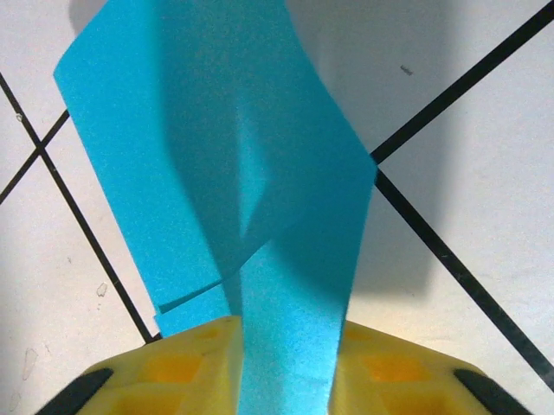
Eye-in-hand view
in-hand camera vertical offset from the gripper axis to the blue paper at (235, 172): up 4 cm
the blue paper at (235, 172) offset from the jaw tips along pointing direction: 3 cm
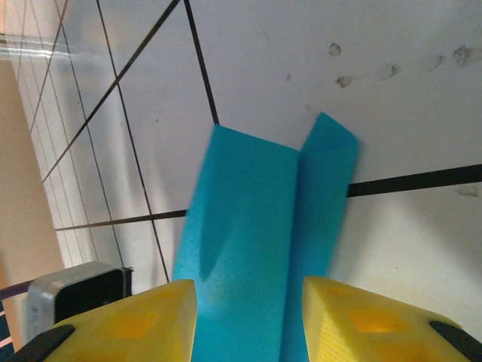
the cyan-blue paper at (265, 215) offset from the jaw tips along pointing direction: 2 cm
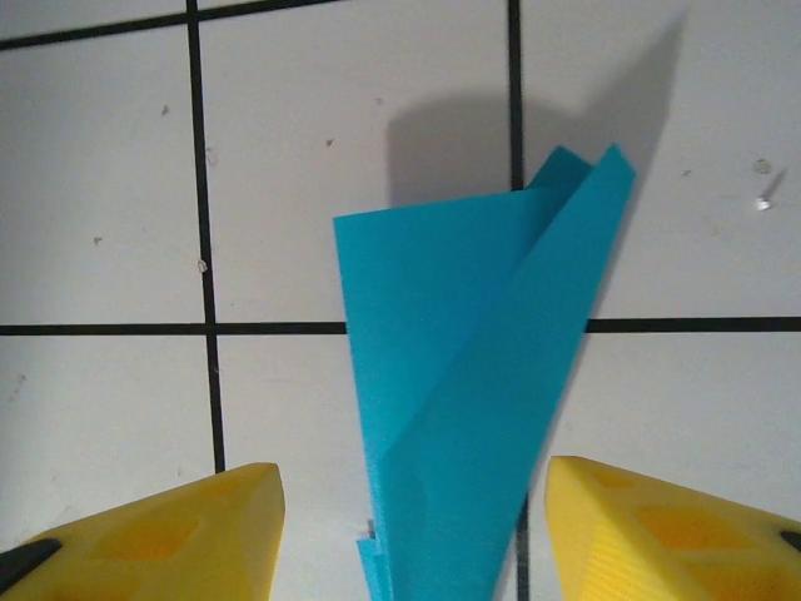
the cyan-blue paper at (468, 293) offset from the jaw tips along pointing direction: 6 cm
